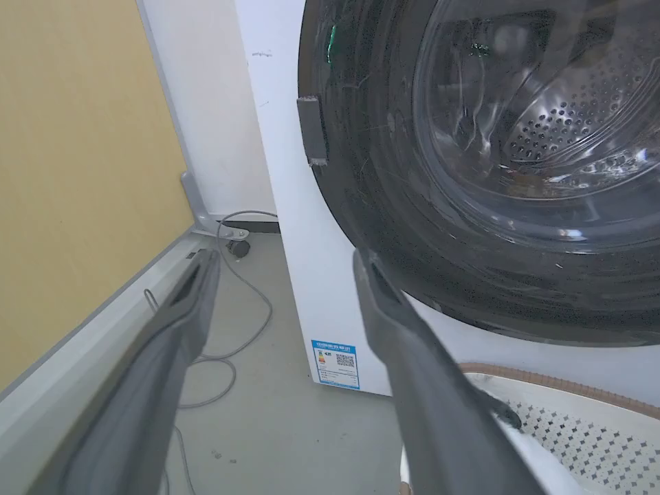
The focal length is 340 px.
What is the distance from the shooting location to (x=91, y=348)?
75.2 cm

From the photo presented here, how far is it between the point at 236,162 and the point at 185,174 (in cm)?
16.6

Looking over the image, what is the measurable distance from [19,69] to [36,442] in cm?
70.4

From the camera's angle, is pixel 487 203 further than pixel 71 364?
No

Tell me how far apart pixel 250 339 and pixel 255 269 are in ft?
0.85

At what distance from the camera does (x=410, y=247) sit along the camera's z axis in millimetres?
364

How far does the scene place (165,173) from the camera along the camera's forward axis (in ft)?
3.00

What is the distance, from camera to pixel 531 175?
1.202ft

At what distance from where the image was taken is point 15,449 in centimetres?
56.2

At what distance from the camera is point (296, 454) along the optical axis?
1.755 feet

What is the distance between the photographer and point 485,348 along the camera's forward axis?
17.84 inches

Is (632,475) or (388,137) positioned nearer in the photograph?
(388,137)

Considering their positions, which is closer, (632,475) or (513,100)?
(513,100)

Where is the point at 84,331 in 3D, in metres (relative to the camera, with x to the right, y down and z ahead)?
(-0.579, 0.200, 0.729)

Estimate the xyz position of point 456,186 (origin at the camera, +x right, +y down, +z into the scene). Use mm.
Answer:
(133, -65, 372)

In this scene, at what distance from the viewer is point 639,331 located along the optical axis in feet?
1.15

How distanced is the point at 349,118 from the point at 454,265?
0.607 feet
